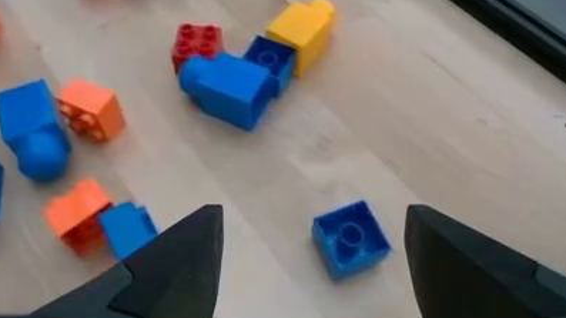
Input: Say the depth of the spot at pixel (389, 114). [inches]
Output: 12.7
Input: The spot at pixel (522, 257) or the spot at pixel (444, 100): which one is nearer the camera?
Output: spot at pixel (522, 257)
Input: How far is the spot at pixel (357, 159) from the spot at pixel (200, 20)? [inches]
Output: 6.7
